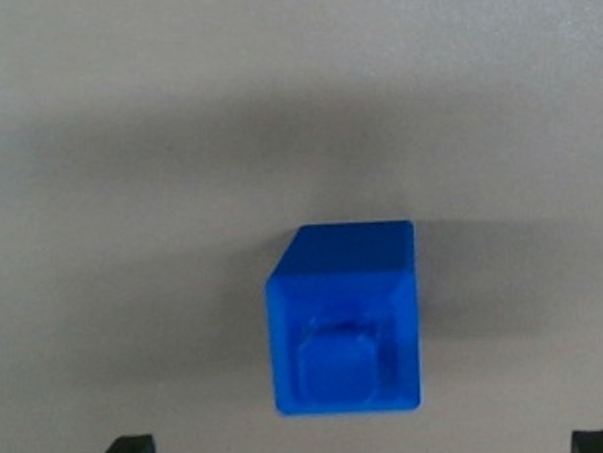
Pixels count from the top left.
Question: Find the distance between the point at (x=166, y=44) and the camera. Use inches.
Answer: 11.4in.

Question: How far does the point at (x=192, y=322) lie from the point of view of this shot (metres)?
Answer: 0.314m.

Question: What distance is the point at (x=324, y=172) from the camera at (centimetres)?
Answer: 29.2cm.

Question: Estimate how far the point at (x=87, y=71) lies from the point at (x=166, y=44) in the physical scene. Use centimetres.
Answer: 3.2cm.

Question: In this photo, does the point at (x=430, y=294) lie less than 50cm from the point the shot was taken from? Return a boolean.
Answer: True

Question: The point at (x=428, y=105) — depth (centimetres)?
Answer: 28.1cm.

